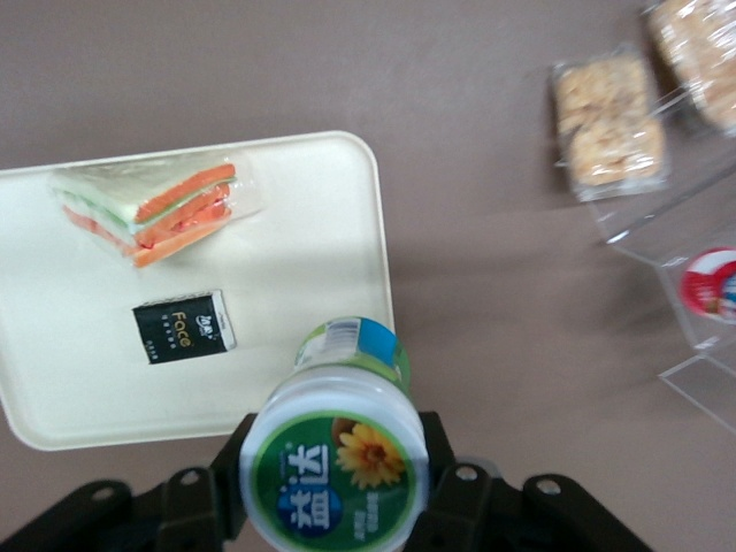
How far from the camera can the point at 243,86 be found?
363 mm

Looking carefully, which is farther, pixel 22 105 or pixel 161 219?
pixel 22 105

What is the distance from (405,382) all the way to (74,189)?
0.940 ft

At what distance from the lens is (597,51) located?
1.164ft

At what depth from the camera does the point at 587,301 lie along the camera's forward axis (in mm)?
406

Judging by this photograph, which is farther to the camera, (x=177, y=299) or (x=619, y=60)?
(x=177, y=299)

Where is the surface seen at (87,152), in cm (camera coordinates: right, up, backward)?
(-24.5, 10.7, -37.7)

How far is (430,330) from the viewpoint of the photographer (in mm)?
414

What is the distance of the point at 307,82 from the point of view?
0.362 m

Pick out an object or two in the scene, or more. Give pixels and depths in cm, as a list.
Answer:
- green gum (334, 462): 12.0 cm

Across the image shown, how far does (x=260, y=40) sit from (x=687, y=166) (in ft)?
1.220

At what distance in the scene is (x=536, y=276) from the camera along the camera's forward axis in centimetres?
40.0

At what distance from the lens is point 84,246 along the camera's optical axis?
39.5cm

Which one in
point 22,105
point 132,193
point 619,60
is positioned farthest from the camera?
point 22,105

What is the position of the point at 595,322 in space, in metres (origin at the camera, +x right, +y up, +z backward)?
(0.207, -0.043, -0.411)

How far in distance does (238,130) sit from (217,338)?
0.180m

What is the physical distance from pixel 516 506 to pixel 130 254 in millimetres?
287

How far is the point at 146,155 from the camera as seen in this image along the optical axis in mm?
376
